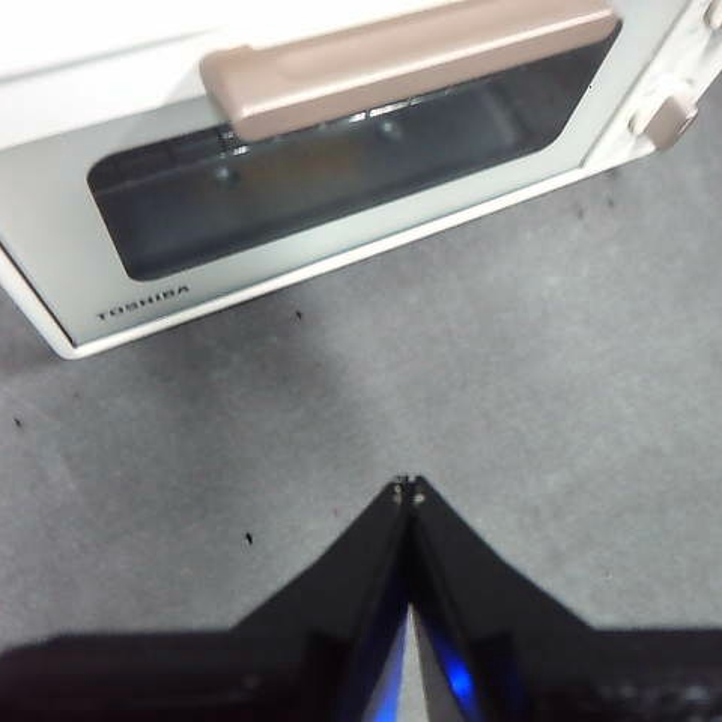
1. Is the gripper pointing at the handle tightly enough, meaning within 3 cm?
no
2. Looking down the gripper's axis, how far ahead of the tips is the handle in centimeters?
10.3 cm along the approach axis.
